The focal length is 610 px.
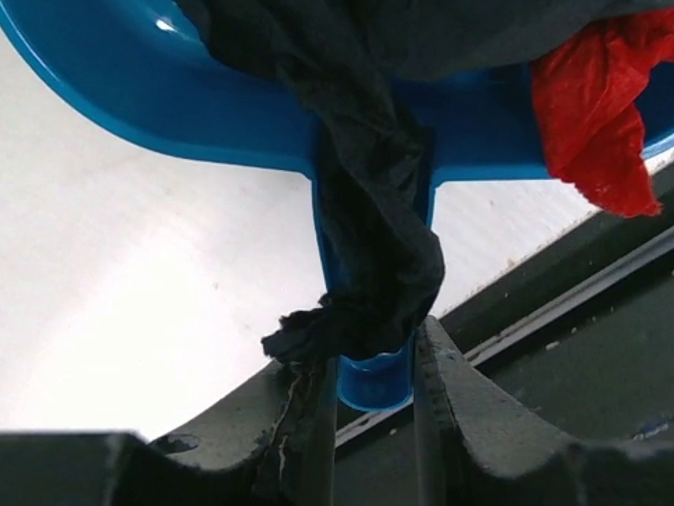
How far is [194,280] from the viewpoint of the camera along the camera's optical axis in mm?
218

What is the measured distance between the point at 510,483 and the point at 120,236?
19.1 cm

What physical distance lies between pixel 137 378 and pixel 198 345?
0.041 meters

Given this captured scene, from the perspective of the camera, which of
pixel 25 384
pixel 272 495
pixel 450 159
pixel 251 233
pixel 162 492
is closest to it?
pixel 162 492

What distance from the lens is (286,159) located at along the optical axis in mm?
110

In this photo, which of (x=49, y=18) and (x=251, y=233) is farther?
(x=251, y=233)

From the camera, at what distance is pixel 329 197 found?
4.24 inches

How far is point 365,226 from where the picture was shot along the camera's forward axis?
10.8cm

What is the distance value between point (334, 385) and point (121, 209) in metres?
0.110

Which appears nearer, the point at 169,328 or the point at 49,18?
the point at 49,18

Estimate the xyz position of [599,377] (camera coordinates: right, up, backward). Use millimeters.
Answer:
(99, -47, -216)

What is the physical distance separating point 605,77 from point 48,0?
0.091m

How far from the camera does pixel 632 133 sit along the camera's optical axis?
88mm

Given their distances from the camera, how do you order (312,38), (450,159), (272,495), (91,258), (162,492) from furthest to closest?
(91,258) > (450,159) > (312,38) > (272,495) > (162,492)

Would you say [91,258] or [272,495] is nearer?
[272,495]

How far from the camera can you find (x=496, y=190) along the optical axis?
0.563 feet

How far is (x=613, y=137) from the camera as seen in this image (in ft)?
0.297

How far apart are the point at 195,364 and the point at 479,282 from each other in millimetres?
122

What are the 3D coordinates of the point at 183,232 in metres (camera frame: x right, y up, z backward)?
(-0.050, 0.007, -0.204)

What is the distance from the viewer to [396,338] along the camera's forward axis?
0.114 meters

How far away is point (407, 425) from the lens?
25.6cm

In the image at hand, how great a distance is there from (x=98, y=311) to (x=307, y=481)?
0.172 m

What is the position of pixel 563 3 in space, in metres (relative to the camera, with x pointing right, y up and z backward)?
(0.030, 0.032, -0.076)
